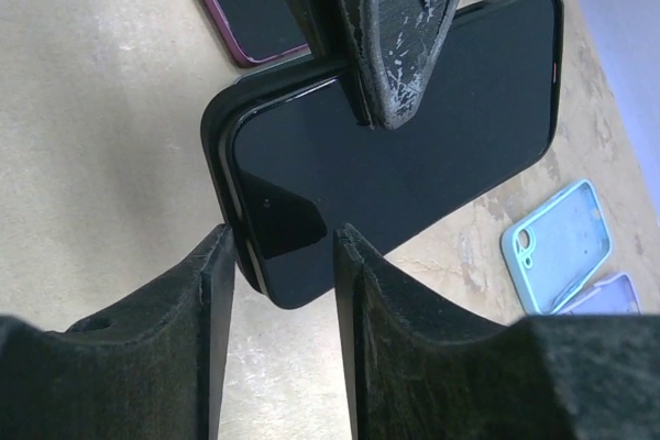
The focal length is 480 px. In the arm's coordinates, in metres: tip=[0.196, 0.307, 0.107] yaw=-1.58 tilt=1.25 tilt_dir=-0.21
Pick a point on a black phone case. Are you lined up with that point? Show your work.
Black phone case: at (268, 87)
Spot straight below the gripper: (284, 232)
Offset right in the picture: about -0.019 m
Offset up in the picture: about 0.035 m
Picture right, in the arm's axes = (cos(yaw), sin(yaw)) = (cos(-1.58), sin(-1.58)) = (-0.009, -1.000)
Picture up, in the arm's axes = (-sin(yaw), cos(yaw)) = (1.000, -0.009)
Move = offset right * picture right + offset up * picture up = -0.019 * (-0.009, -1.000) + 0.035 * (1.000, -0.009) = (0.035, 0.019) m
Goal = tip + move = (0.196, 0.307) + (0.035, 0.019) = (0.231, 0.326) m
Distance to move = sqrt(0.035^2 + 0.019^2) = 0.040 m
Lined up (within 0.02 m)? 0.040 >= 0.02, so no
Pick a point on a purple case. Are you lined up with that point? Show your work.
Purple case: at (608, 299)
Spot straight below the gripper: (284, 232)
Offset right in the picture: about 0.407 m
Offset up in the picture: about -0.002 m
Picture right, in the arm's axes = (cos(yaw), sin(yaw)) = (cos(-1.58), sin(-1.58)) = (-0.009, -1.000)
Picture up, in the arm's axes = (-sin(yaw), cos(yaw)) = (1.000, -0.009)
Move = offset right * picture right + offset up * picture up = 0.407 * (-0.009, -1.000) + (-0.002) * (1.000, -0.009) = (-0.006, -0.407) m
Goal = tip + move = (0.196, 0.307) + (-0.006, -0.407) = (0.190, -0.100) m
Distance to move = sqrt((-0.006)^2 + (-0.407)^2) = 0.407 m
Lined up (within 0.02 m)? 0.407 >= 0.02, so no
